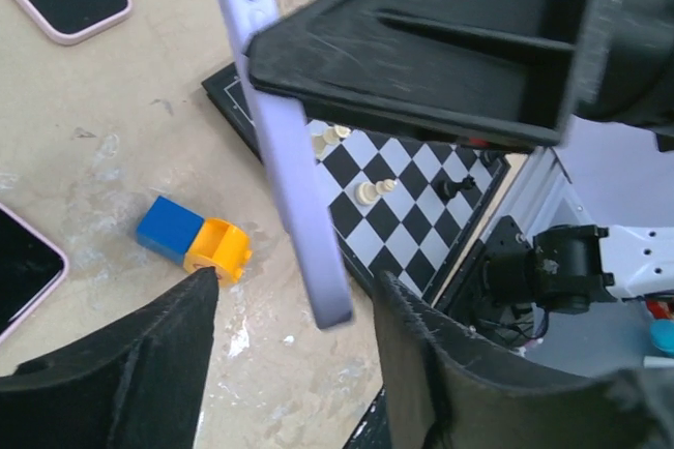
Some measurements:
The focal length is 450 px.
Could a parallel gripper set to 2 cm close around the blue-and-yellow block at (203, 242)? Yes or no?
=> no
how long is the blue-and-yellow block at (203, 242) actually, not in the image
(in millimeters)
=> 80 mm
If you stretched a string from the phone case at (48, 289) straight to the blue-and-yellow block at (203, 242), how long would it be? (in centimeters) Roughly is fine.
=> 10 cm
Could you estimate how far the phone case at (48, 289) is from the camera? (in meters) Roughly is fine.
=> 0.29 m
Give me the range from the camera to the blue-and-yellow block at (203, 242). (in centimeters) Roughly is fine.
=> 32 cm
